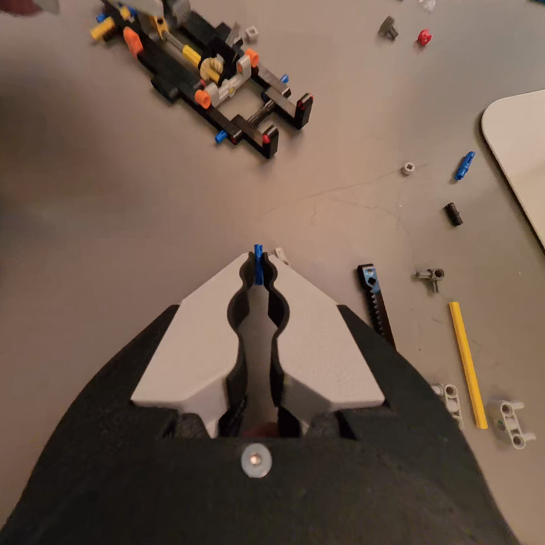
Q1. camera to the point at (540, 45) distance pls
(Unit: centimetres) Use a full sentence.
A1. The distance from the camera to the point at (540, 45) is 24.0 centimetres.

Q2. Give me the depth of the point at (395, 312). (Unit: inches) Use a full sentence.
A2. The depth of the point at (395, 312) is 6.6 inches.

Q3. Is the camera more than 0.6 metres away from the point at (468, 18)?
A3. No.

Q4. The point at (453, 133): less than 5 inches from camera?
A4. No.

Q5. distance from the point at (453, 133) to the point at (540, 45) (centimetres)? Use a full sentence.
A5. The estimated distance from the point at (540, 45) to the point at (453, 133) is 13.0 centimetres.

